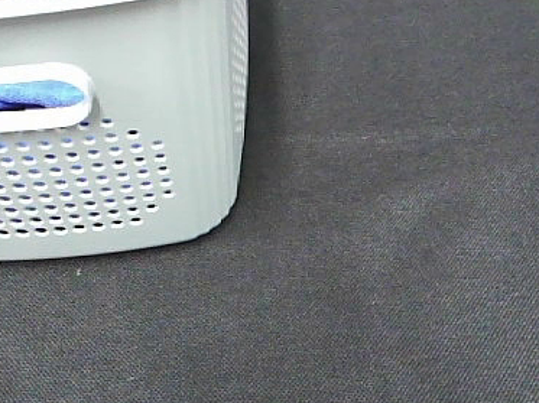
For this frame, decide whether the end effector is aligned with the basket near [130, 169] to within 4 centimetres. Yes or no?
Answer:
no
